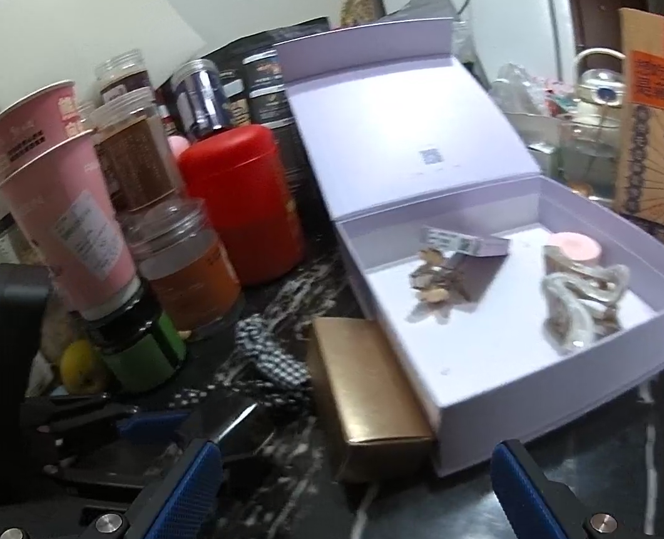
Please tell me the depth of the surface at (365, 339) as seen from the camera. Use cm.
Approximately 22.9 centimetres.
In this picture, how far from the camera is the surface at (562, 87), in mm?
Depth: 750 millimetres.
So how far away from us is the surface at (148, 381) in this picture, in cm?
28.8 centimetres, roughly.
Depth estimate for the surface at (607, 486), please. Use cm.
Around 14.0 centimetres.
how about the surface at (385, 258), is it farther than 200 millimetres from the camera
yes
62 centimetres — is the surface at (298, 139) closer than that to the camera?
yes
